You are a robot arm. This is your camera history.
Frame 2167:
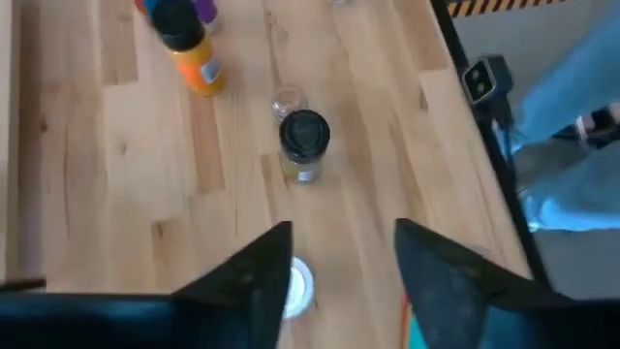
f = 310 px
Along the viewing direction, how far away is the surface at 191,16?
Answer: About 28.9 centimetres
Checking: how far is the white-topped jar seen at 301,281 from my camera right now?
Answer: About 33.4 centimetres
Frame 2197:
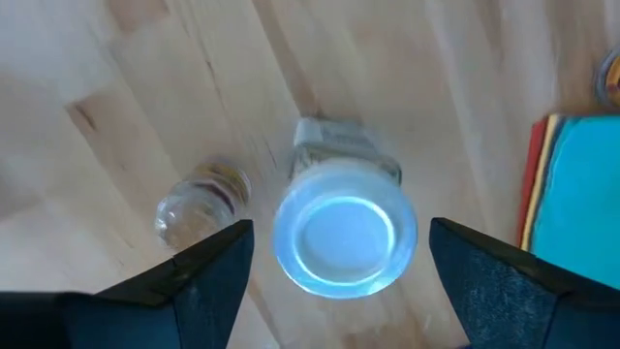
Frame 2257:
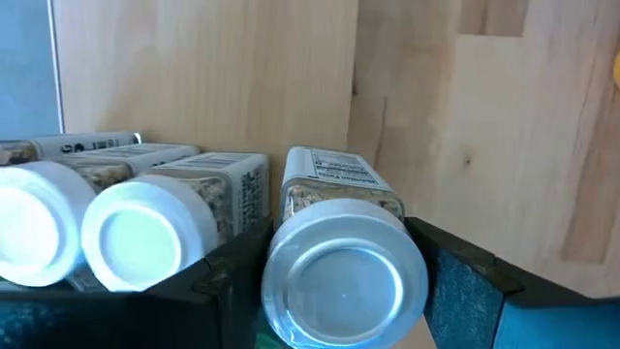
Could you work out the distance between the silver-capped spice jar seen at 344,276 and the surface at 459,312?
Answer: About 2.7 centimetres
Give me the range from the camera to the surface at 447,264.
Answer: About 7.6 centimetres
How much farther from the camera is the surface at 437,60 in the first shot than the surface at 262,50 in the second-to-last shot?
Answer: 24.1 centimetres
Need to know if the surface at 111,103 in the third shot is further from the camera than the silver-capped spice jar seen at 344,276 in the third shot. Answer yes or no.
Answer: Yes
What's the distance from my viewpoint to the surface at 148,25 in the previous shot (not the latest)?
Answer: About 17.4 centimetres
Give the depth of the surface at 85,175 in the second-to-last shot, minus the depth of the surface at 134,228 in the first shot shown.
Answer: -14.5 centimetres
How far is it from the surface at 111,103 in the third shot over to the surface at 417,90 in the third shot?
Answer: About 21.1 centimetres
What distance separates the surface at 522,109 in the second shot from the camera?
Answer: About 19.1 centimetres
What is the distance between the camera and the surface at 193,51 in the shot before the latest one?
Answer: About 17.9 centimetres
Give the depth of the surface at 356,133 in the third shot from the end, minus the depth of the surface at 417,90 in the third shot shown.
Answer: 16.1 centimetres
